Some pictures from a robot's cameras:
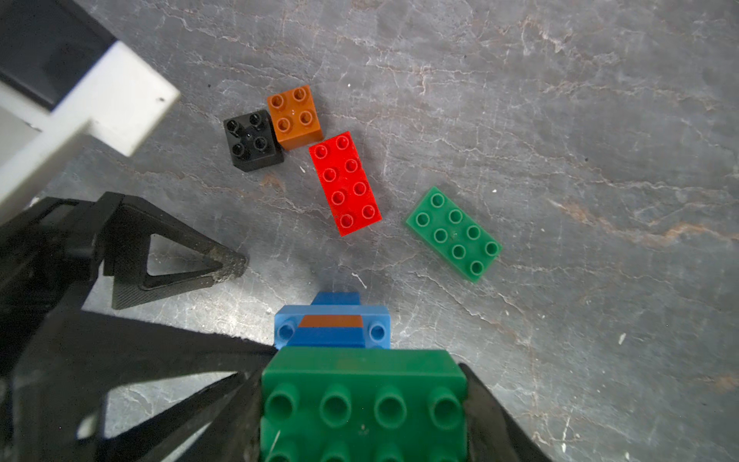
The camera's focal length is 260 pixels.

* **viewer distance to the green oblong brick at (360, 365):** 8.4 centimetres
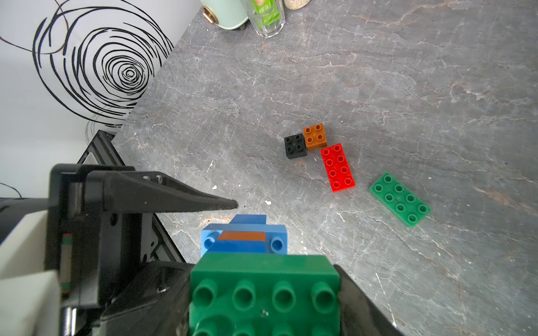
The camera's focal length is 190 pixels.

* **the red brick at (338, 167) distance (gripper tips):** 21.8 centimetres
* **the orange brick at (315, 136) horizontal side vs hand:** Right
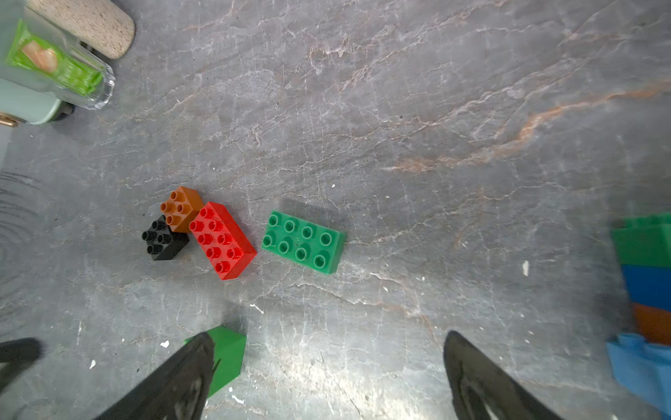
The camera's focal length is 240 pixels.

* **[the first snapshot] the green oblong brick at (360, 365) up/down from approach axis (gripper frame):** Up 1.3 centimetres
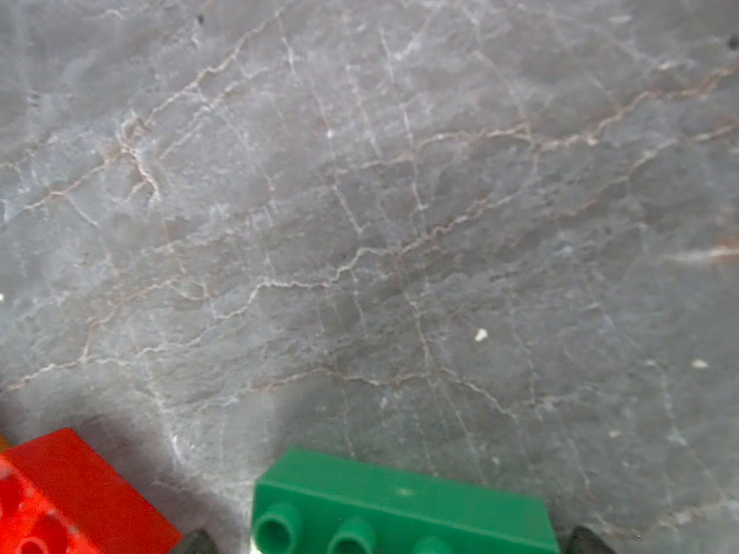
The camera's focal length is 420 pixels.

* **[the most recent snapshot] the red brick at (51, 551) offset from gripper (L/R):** Left 8.1 centimetres
